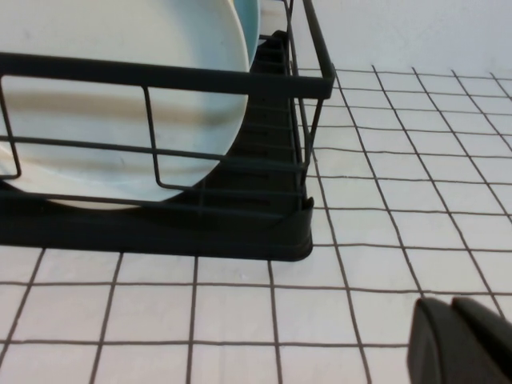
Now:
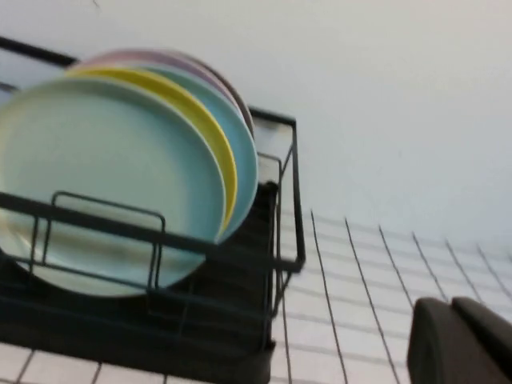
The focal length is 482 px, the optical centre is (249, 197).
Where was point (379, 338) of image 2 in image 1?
[430, 185]
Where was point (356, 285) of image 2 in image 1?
[397, 136]
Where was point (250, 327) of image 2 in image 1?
[281, 193]
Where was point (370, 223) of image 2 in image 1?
[402, 67]
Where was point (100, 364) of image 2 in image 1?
[121, 254]
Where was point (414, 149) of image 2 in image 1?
out of view
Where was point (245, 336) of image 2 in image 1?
[277, 203]
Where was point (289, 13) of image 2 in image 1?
out of view
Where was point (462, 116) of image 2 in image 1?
out of view
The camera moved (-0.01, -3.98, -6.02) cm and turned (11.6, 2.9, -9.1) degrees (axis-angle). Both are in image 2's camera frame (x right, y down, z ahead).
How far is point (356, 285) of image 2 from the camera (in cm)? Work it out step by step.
Match in image 1: (397, 136)
Lens distortion: small
With the camera's turn undone = (397, 136) rotated by (-11.6, -2.9, 9.1) degrees = (371, 256)
Parallax in y = 256 - 285 = -29 px
Pixels from centre = 256 - 197 = 59 px
Depth = (focal length × move down - pixels from centre × move ahead) / parallax = (482 × (-3.98) - 59 × (-6.02)) / (-29) = (-1918.36 - (-355.18)) / (-29) = -1563.18 / (-29) = 53.9 cm
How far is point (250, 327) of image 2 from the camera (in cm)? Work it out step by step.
Match in image 1: (281, 193)
Lens distortion: small
With the camera's turn undone = (281, 193) rotated by (-11.6, -2.9, 9.1) degrees = (249, 295)
Parallax in y = 295 - 327 = -32 px
Pixels from centre = 295 - 197 = 98 px
Depth = (focal length × move down - pixels from centre × move ahead) / parallax = (482 × (-3.98) - 98 × (-6.02)) / (-32) = (-1918.36 - (-589.96)) / (-32) = -1328.4 / (-32) = 41.5 cm
